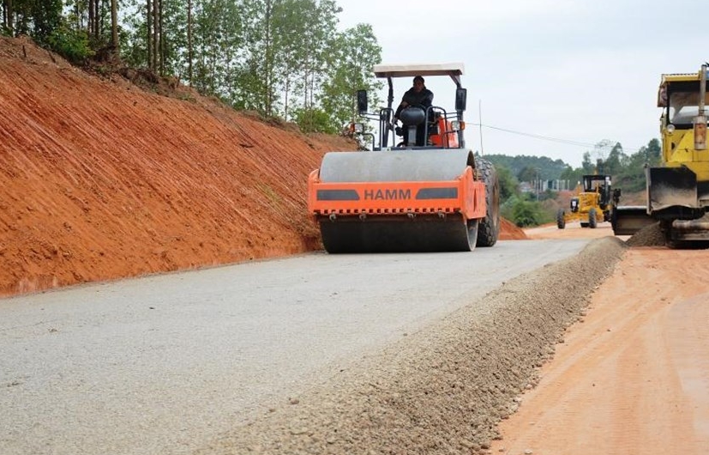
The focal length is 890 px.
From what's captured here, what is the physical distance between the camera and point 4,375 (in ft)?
15.9

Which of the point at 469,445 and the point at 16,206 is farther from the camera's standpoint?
the point at 16,206

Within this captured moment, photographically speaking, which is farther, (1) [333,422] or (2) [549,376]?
(2) [549,376]

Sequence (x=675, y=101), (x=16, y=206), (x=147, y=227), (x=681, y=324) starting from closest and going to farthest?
(x=681, y=324)
(x=16, y=206)
(x=147, y=227)
(x=675, y=101)

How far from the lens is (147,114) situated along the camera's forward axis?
18.6m

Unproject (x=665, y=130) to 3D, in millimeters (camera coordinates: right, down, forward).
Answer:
(6494, -2011, 18192)

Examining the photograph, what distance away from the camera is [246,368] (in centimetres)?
489

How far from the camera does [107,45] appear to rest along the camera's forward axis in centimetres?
2086

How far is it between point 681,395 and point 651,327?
2560mm

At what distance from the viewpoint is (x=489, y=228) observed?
17.9m

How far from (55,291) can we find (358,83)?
3467 cm

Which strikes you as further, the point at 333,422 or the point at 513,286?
the point at 513,286

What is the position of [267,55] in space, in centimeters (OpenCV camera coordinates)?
(-373, -734, 3779)

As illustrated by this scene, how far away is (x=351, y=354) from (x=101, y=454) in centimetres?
213

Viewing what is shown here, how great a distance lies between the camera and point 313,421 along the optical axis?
141 inches

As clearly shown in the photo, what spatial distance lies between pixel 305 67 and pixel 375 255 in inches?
1108

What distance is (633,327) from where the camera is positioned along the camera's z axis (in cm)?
743

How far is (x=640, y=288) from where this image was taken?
1047 centimetres

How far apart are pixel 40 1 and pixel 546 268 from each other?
58.2 ft

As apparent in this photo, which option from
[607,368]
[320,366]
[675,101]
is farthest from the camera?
[675,101]

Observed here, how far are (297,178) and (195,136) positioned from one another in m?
3.56

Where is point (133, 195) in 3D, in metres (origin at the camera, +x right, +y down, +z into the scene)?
(-3.58, -0.53, 14.50)

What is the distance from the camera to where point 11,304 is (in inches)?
335
